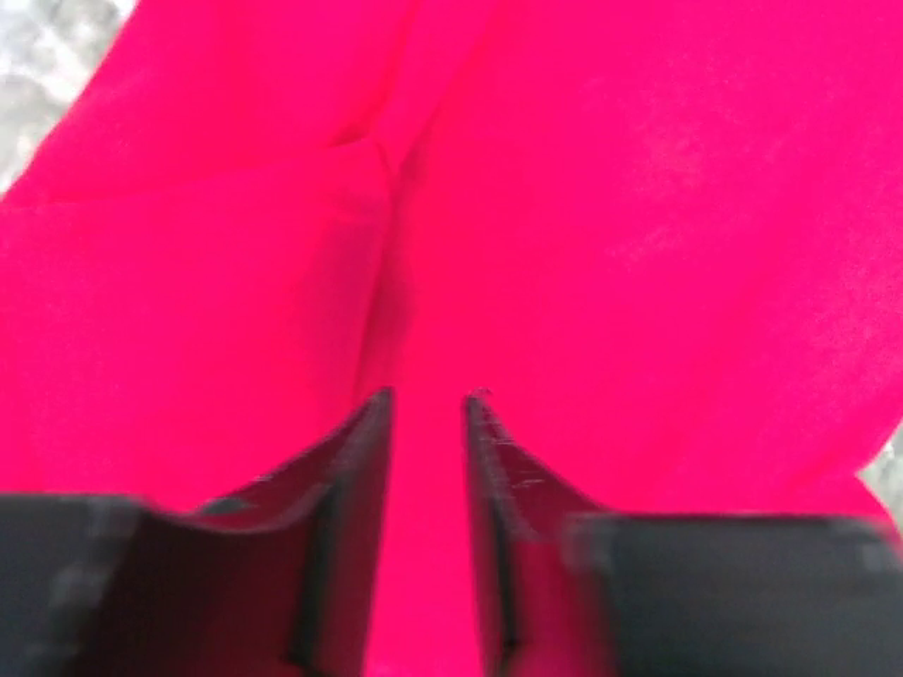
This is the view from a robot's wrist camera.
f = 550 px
From fingertips to the red cloth at pixel (615, 215), what's the distance?
116 millimetres

